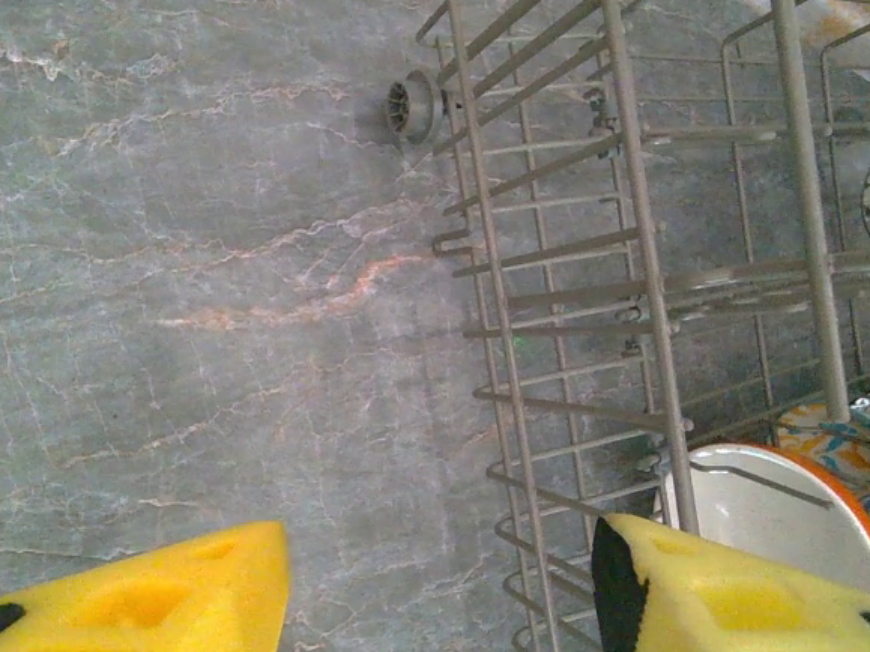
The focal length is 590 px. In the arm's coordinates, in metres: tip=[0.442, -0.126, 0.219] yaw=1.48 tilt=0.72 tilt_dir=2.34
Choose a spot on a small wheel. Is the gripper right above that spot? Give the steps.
Small wheel: pixel (413, 105)
Going straight down, the gripper lands at: (226, 434)
Gap right in the picture ≈ 0.077 m
Gap up in the picture ≈ 0.156 m
Picture right, in the arm's axes = (cos(yaw), sin(yaw)) = (cos(1.48), sin(1.48)) = (0.091, 0.996)
Picture up, in the arm's axes = (-sin(yaw), cos(yaw)) = (-0.996, 0.091)
Move = gap right × picture right + gap up × picture up = 0.077 × (0.091, 0.996) + 0.156 × (-0.996, 0.091) = (-0.148, 0.091) m
Target = tip + move = (0.442, -0.126) + (-0.148, 0.091) = (0.294, -0.035) m
Length of the move = √((-0.148)² + 0.091²) = 0.174 m
Lined up (within 0.02 m)? 0.174 ≥ 0.02, so no
